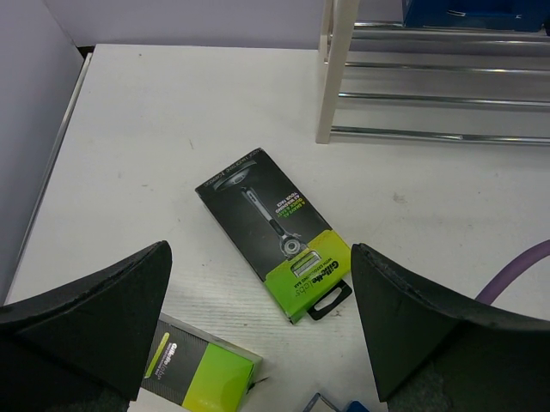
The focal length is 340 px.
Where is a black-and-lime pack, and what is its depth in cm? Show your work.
Pixel: (293, 249)
Endpoints: (232, 165), (335, 306)
Span in the image = sqrt((335 - 232)**2 + (306 - 165)**2) = 175 px
Physical span ~ 20.0 cm
Depth = focal length * physical span / span in the image = 340 * 20.0 / 175 = 38.9 cm
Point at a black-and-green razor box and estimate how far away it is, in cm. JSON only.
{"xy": [198, 371], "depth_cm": 28.4}
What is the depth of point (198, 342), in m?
0.29
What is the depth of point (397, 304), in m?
0.10
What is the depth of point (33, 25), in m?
0.48
